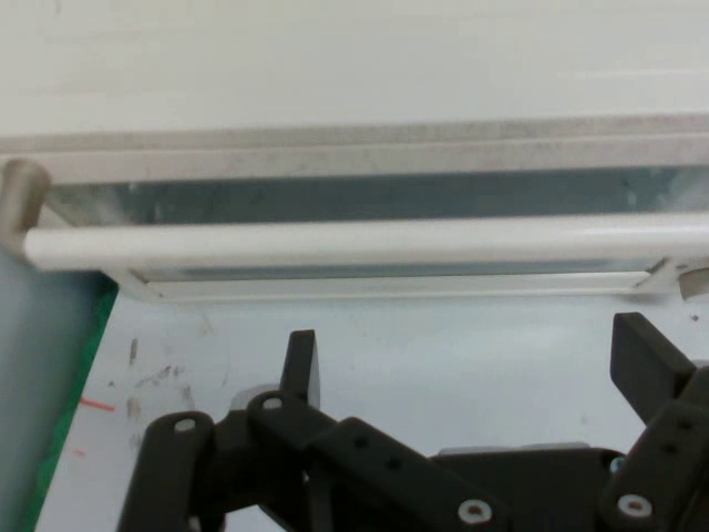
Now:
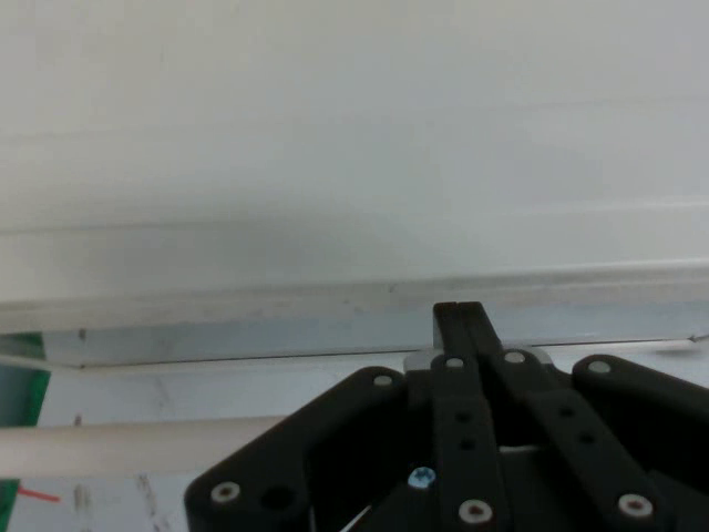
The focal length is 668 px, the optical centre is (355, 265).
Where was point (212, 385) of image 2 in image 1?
[248, 318]
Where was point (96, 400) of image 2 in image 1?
[150, 328]
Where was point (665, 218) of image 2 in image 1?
[593, 84]
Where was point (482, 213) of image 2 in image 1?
[467, 80]
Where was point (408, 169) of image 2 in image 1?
[416, 51]
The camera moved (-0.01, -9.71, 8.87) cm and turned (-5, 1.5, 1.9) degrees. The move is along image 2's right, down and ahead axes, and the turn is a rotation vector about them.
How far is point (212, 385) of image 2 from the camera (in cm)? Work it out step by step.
Same point in image 1: (248, 318)
Lens distortion: small
Without the rotation = (248, 318) rotated by (5, -1.5, -1.9) degrees = (231, 264)
Parallax in y = 264 - 385 = -121 px
Pixels from centre = 264 - 265 = -1 px
Depth = (focal length * move down - pixels from centre * move ahead) / parallax = (668 * (-9.71) - (-1) * 8.87) / (-121) = (-6486.28 - (-8.87)) / (-121) = -6477.41 / (-121) = 53.5 cm
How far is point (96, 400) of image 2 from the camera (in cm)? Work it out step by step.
Same point in image 1: (150, 328)
Lens distortion: small
Without the rotation = (150, 328) rotated by (5, -1.5, -1.9) degrees = (133, 277)
Parallax in y = 277 - 400 = -123 px
Pixels from centre = 277 - 265 = 12 px
Depth = (focal length * move down - pixels from centre * move ahead) / parallax = (668 * (-9.71) - 12 * 8.87) / (-123) = (-6486.28 - 106.44) / (-123) = -6592.72 / (-123) = 53.6 cm
